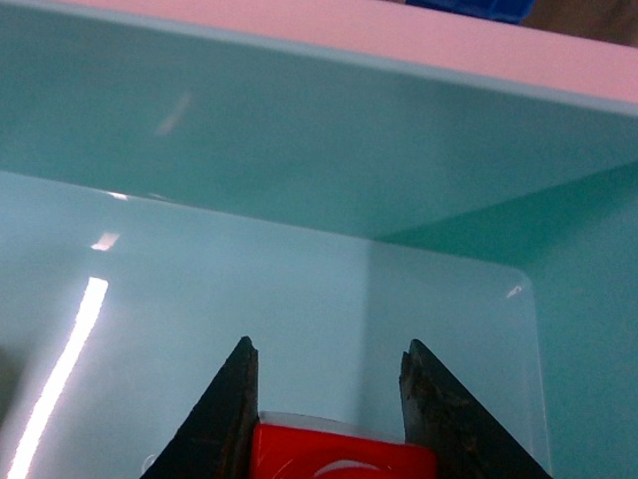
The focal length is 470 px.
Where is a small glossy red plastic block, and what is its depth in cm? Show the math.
Pixel: (295, 447)
Edge pixels: (254, 445), (410, 445)
Size in the image = 410 - 254 = 156 px
Physical size: about 2.6 cm
Distance from the camera = focal length * physical size / size in the image = 470 * 2.6 / 156 = 7.8 cm
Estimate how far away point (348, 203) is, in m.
0.180
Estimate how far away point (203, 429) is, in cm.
6.8
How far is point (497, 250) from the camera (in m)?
0.192
